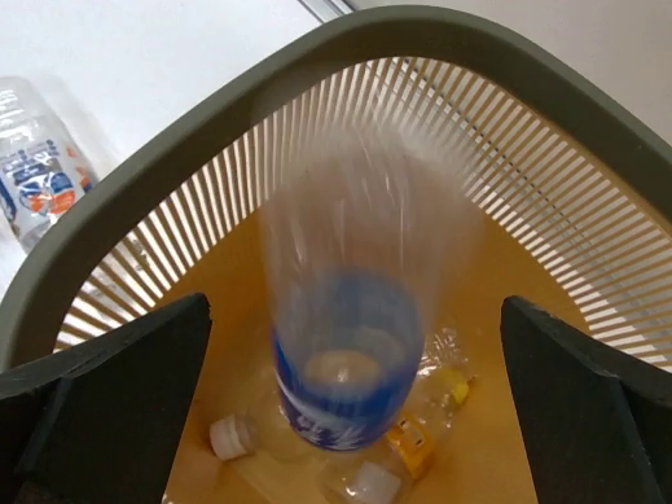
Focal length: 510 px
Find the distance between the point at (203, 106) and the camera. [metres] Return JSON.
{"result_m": 0.181}
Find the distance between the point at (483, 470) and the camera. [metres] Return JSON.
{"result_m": 0.330}
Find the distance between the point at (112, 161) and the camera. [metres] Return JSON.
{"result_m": 0.485}
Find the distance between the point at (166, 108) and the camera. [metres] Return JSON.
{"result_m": 0.509}
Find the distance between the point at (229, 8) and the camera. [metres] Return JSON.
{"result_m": 0.557}
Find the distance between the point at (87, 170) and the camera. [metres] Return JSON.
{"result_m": 0.436}
